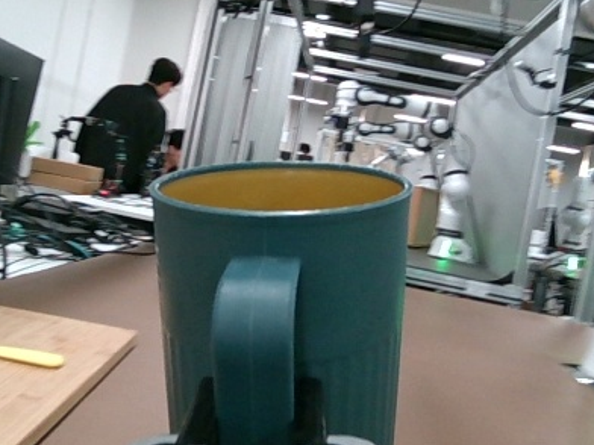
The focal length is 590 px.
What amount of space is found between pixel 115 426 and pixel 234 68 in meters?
1.884

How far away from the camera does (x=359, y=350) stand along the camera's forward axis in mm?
161

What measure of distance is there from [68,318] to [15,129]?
76.2cm

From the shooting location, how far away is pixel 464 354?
38.59 inches

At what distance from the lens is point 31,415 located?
44.8 cm

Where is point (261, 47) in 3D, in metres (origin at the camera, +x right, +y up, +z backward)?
(-0.136, 0.667, -2.202)

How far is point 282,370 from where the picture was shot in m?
0.135

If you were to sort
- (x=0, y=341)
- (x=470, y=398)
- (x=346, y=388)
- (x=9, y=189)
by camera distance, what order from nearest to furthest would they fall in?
(x=346, y=388) → (x=0, y=341) → (x=470, y=398) → (x=9, y=189)

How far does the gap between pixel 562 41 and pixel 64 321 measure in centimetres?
212.3

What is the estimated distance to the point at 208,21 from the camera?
1647 mm

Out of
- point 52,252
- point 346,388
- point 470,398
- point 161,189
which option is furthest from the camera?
point 52,252

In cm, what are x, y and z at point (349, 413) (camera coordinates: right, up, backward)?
(1.4, -5.2, -16.2)

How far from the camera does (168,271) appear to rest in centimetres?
16.3

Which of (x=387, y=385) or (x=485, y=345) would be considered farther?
(x=485, y=345)

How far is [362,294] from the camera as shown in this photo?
0.521 feet

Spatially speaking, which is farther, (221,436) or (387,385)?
(387,385)

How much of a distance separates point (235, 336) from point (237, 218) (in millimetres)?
30

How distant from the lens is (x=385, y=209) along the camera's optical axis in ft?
0.514

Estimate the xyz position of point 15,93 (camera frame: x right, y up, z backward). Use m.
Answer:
(-0.620, 0.286, -1.273)

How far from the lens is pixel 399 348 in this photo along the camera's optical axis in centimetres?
18.2

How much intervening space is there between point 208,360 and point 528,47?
276.5cm

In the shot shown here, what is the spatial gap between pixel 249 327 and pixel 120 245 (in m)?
1.370

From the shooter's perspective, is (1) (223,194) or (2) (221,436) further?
(1) (223,194)
